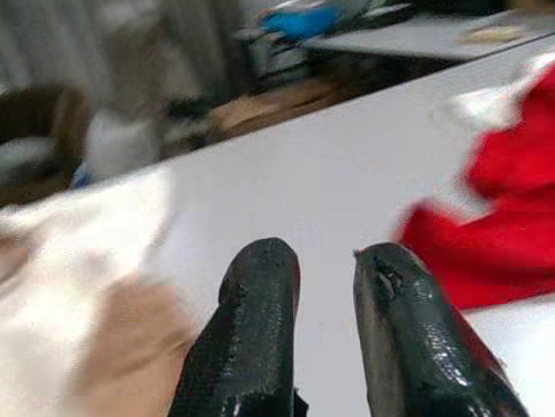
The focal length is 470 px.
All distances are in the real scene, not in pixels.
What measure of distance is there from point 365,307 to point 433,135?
1.669ft

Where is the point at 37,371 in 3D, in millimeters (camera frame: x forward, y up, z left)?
(232, -82, 121)

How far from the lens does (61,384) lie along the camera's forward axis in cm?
23.6

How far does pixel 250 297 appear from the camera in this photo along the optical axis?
73 mm

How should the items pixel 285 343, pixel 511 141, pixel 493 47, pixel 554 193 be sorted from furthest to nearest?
pixel 493 47 → pixel 511 141 → pixel 554 193 → pixel 285 343

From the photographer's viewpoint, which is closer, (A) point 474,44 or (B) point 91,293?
(B) point 91,293

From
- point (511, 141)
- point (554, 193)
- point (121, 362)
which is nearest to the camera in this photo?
point (121, 362)

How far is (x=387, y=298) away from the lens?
7.3cm

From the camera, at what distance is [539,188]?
13.81 inches

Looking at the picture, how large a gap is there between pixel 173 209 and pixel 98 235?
0.110 meters

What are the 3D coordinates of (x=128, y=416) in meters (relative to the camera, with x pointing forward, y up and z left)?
(0.231, -0.105, 0.075)

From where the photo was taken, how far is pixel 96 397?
239 mm

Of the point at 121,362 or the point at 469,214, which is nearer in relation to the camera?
the point at 121,362

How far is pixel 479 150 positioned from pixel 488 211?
10.3cm

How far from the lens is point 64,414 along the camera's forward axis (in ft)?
0.729

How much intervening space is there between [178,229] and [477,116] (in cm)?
38.3

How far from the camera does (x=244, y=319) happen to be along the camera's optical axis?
2.66 inches

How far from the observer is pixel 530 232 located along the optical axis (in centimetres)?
31.6

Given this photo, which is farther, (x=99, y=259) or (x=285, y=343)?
(x=99, y=259)

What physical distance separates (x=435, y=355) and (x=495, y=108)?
22.73 inches

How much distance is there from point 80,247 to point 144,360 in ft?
0.512

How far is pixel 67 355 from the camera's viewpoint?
0.826ft

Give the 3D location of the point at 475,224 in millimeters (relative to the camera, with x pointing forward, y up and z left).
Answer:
(346, -13, -149)
